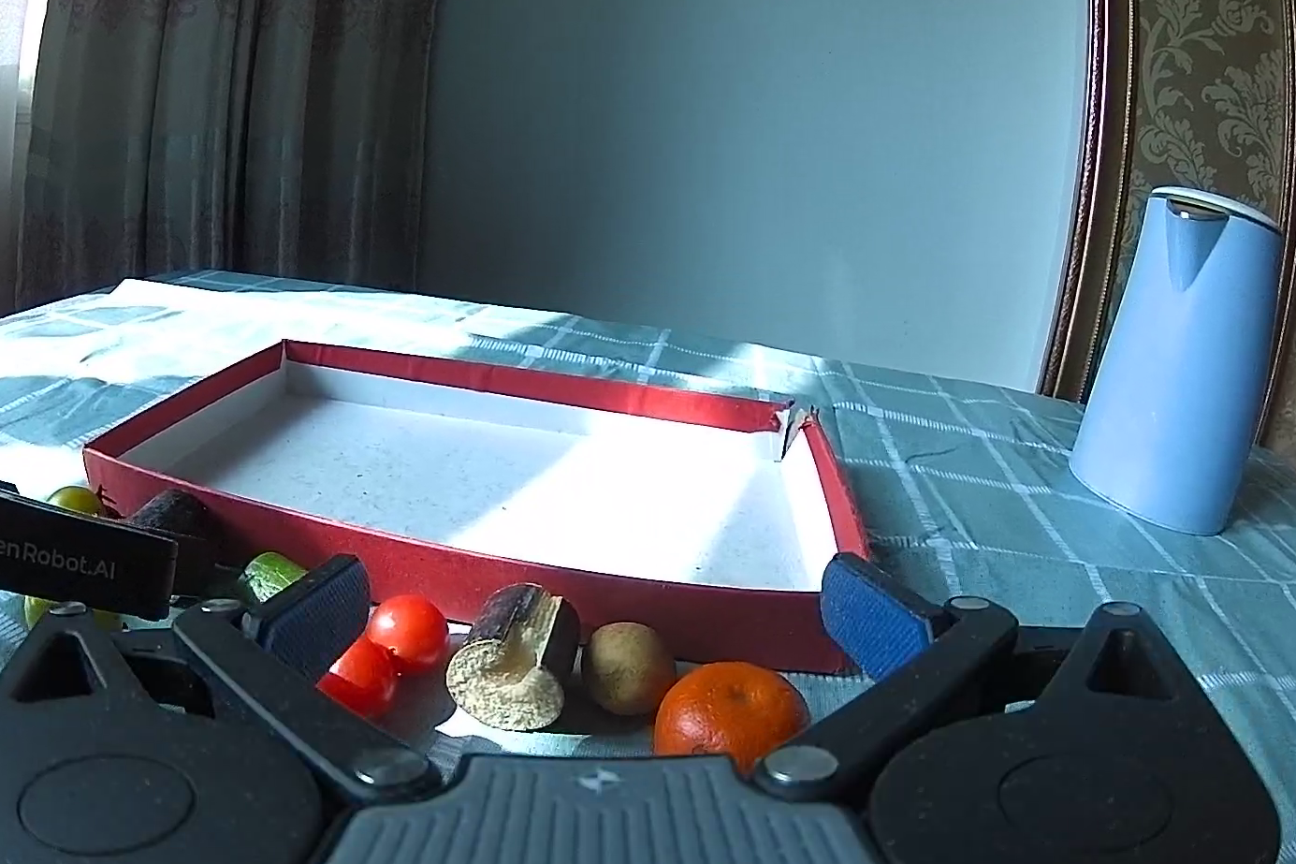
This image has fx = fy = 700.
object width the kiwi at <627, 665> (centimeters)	2.8
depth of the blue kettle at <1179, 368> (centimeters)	34.8
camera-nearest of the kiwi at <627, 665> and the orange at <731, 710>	orange
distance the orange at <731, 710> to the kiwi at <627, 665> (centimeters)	3.9
